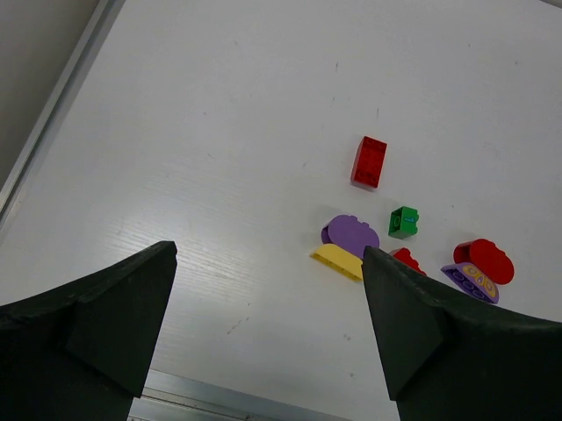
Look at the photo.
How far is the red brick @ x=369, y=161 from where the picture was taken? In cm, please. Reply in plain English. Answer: The distance from the camera to the red brick @ x=369, y=161 is 43.1 centimeters.
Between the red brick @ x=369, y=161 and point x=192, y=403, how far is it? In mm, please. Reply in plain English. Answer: Between point x=192, y=403 and the red brick @ x=369, y=161, the distance is 339 millimeters.
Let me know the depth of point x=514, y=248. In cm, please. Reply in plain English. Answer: From the lens, point x=514, y=248 is about 45.4 centimeters away.
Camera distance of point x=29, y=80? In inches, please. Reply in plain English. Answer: Seen from the camera, point x=29, y=80 lies at a depth of 16.2 inches.
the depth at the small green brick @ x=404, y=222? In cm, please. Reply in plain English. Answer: Seen from the camera, the small green brick @ x=404, y=222 lies at a depth of 40.5 centimeters.
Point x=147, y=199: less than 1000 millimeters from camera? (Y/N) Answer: Y
